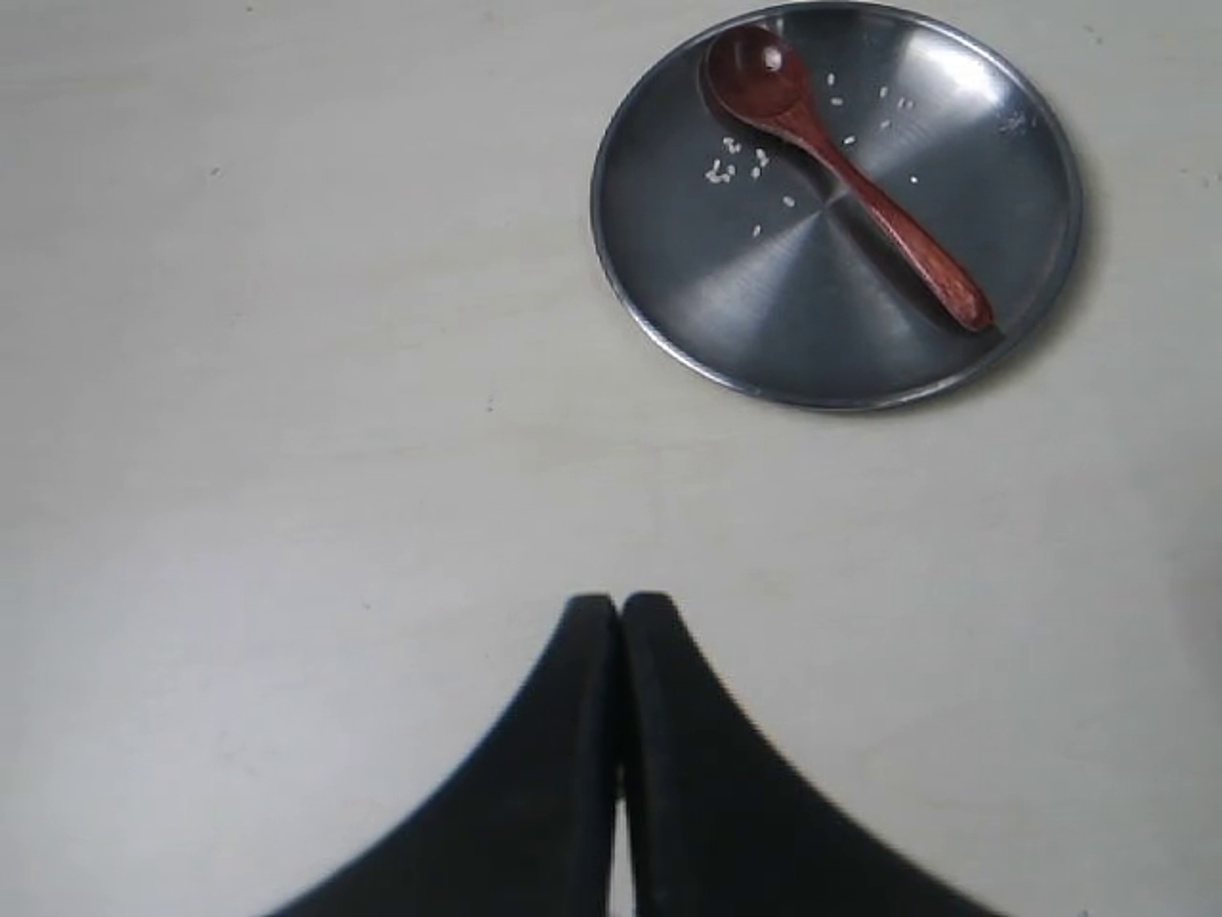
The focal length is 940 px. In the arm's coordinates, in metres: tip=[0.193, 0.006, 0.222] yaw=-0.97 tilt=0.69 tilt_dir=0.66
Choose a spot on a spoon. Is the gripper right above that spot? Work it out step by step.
Spoon: pixel (757, 75)
Where the gripper would land: (644, 711)
Gap right in the picture ≈ 0.055 m
Gap up in the picture ≈ 0.276 m
Picture right, in the arm's axes = (cos(yaw), sin(yaw)) = (cos(-0.97), sin(-0.97)) = (0.565, -0.825)
Picture up, in the arm's axes = (-sin(yaw), cos(yaw)) = (0.825, 0.565)
Move = gap right * picture right + gap up * picture up = 0.055 * (0.565, -0.825) + 0.276 * (0.825, 0.565) = (0.259, 0.111) m
Goal = tip + move = (0.193, 0.006) + (0.259, 0.111) = (0.452, 0.117) m
Length of the move = sqrt(0.259^2 + 0.111^2) = 0.282 m
Lined up (within 0.02 m)? 0.282 >= 0.02, so no
